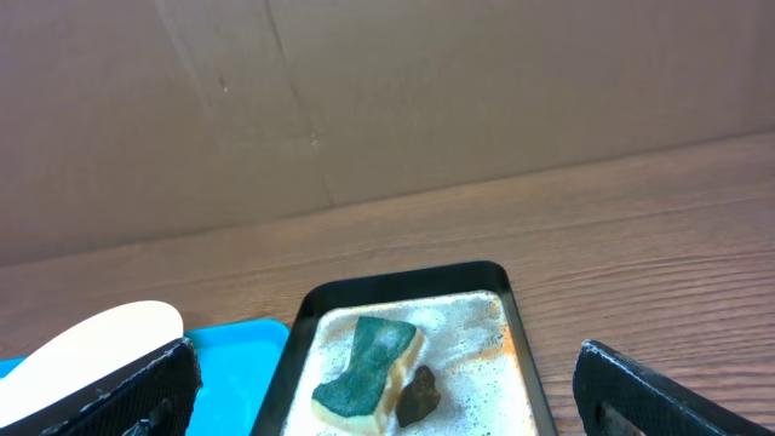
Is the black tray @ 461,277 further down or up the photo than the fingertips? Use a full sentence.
The black tray @ 461,277 is further up in the photo.

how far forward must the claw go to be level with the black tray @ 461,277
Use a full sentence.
The fingertips would come level with the black tray @ 461,277 after a forward move of 23.8 centimetres.

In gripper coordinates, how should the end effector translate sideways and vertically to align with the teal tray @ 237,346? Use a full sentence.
In gripper coordinates, pointing the fingers straight at the teal tray @ 237,346 calls for a shift of 14.6 centimetres to the left and 20.8 centimetres down.

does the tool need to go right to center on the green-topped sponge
No.

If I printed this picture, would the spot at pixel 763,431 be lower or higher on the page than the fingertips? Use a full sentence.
In the picture, the spot at pixel 763,431 appears lower than the fingertips.

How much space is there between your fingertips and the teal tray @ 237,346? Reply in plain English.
Straight-line range from the fingertips to the teal tray @ 237,346: 34.0 centimetres.

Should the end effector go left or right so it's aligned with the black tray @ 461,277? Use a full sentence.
The black tray @ 461,277 is positioned to the gripper's right.

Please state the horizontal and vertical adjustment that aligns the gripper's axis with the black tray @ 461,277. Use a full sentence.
To line the gripper up with the black tray @ 461,277 in its own frame, it should move 7.1 centimetres to the right and 13.3 centimetres down.

